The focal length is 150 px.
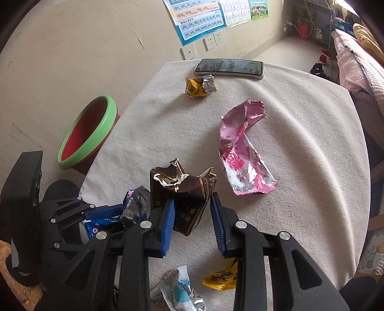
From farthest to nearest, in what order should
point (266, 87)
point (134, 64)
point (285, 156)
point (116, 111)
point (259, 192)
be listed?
1. point (134, 64)
2. point (116, 111)
3. point (266, 87)
4. point (285, 156)
5. point (259, 192)

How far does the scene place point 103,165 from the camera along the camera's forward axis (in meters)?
0.270

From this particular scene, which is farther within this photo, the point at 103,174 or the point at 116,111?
the point at 116,111

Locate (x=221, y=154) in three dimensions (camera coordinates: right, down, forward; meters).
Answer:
(0.034, -0.008, 0.169)

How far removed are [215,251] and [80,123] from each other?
1.809ft

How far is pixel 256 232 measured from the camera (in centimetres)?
6.7

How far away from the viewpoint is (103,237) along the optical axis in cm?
6.0

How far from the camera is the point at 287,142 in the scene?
0.593ft

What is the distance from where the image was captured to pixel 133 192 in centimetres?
16.1

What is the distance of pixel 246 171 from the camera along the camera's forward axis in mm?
171

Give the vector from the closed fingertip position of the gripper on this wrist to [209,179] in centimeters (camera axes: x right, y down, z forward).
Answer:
(1.3, -2.2, -1.3)

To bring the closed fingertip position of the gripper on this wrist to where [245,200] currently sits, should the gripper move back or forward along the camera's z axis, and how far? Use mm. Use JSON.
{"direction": "forward", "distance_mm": 39}

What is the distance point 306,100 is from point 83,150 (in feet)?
1.568

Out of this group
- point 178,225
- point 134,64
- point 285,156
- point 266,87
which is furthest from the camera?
point 134,64

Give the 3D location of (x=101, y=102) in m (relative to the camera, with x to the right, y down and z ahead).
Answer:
(-0.287, -0.188, 0.375)

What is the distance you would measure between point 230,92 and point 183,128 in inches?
4.62

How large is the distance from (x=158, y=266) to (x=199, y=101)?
0.937ft

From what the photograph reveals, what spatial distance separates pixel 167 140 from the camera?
244 mm

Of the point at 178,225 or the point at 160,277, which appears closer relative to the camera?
the point at 178,225

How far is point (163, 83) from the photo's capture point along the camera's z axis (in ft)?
1.090

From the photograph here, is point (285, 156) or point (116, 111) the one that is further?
point (116, 111)

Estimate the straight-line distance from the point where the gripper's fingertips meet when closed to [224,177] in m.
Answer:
0.074

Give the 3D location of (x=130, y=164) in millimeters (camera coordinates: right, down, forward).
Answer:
(-108, 6, 246)

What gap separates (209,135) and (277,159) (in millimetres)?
108

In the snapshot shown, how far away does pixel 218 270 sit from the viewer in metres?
0.138

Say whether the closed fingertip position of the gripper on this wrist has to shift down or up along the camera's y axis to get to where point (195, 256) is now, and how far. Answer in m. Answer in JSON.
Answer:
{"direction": "down", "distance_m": 0.081}

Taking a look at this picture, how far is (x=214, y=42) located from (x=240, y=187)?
3.087 ft
